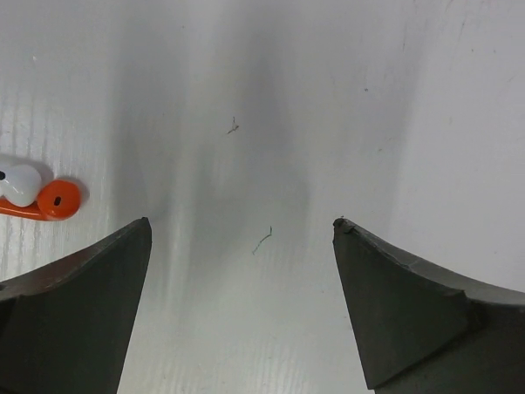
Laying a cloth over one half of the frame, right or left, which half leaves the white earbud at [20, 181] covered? Left
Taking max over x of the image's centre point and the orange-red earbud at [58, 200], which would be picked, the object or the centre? The centre
